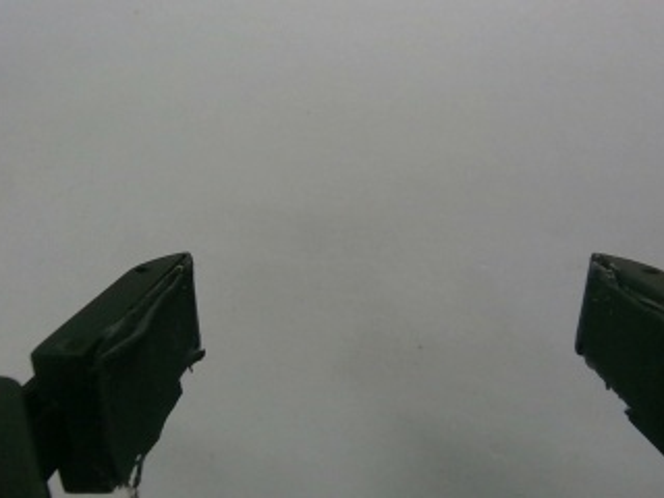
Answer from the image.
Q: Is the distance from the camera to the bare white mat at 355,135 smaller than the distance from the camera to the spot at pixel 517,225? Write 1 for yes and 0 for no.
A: 0
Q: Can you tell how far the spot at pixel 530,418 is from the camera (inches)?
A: 5.4 in.
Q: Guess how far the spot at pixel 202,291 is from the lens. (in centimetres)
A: 16.9 cm.
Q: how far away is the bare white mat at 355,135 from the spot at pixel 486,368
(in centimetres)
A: 12.7 cm.
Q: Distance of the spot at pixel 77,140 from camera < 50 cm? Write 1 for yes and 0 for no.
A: 1
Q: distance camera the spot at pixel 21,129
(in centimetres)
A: 23.6 cm.
